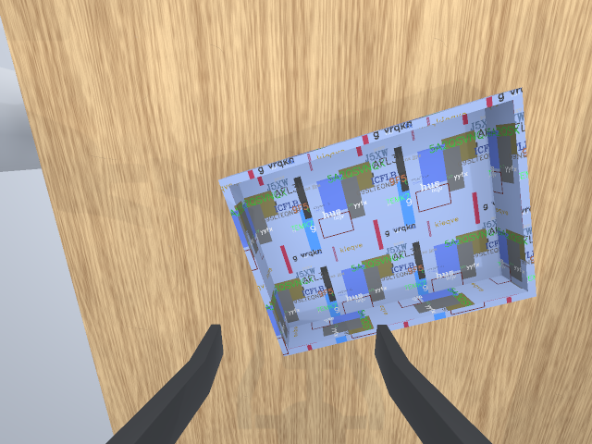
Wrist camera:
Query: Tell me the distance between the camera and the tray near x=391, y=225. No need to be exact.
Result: 22 cm
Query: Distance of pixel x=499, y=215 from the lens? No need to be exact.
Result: 21 cm
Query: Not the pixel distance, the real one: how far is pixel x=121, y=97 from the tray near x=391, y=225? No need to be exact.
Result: 23 cm
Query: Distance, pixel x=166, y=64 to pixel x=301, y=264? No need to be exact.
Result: 18 cm
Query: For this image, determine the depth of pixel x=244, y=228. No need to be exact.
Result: 20 cm
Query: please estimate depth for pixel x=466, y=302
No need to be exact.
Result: 21 cm
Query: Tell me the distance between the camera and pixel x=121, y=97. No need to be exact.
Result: 20 cm
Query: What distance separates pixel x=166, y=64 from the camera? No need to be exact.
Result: 19 cm
